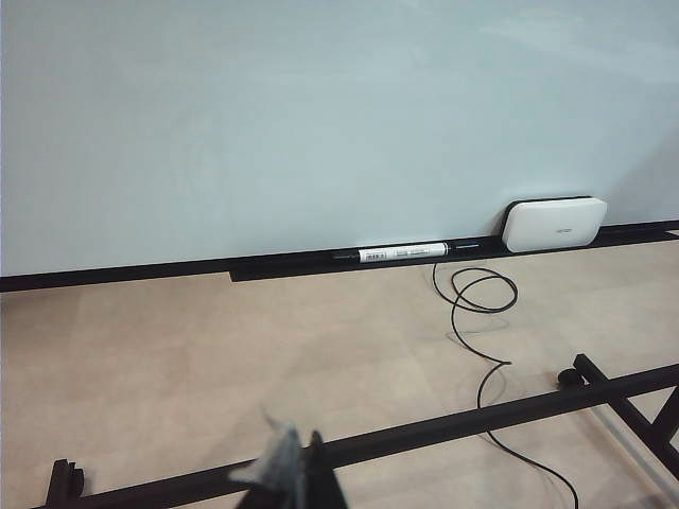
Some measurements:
### Distance of the black frame bar located at [477, 419] from the lens?
795 millimetres

### Can you tell how far point [388, 281] is from the camera?
1667 millimetres

### Quick one: depth of the white eraser located at [554, 223]?
563 millimetres

